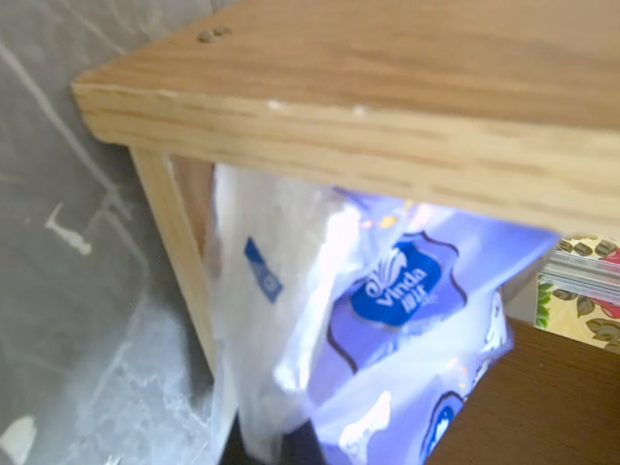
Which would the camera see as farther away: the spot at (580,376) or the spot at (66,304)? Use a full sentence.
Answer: Comparing how far the spot at (580,376) and the spot at (66,304) are from the camera, the farther is the spot at (580,376).
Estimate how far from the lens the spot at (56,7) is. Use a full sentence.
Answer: Measured from the camera, the spot at (56,7) is 0.068 meters away.
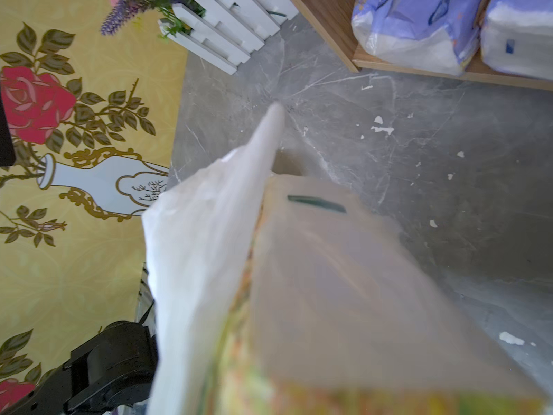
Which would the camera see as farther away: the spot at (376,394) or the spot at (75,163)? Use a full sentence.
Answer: Comparing how far the spot at (376,394) and the spot at (75,163) are from the camera, the farther is the spot at (75,163).
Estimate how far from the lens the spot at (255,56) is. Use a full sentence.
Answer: Measured from the camera, the spot at (255,56) is 0.386 meters away.
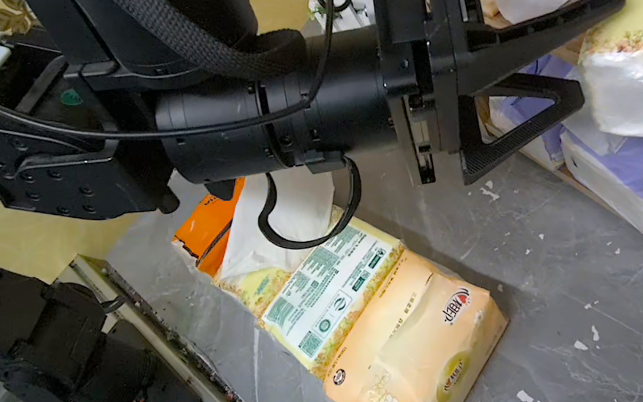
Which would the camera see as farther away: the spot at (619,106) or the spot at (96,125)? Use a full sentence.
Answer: Comparing how far the spot at (619,106) and the spot at (96,125) are from the camera, the farther is the spot at (96,125).
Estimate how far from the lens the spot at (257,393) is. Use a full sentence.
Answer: Measured from the camera, the spot at (257,393) is 0.483 meters away.
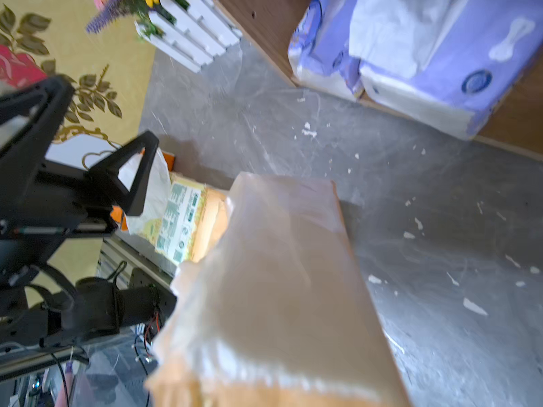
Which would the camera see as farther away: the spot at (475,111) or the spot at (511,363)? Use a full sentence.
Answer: Comparing how far the spot at (475,111) and the spot at (511,363) are from the camera, the farther is the spot at (511,363).
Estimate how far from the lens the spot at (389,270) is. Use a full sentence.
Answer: Measured from the camera, the spot at (389,270) is 0.229 meters away.
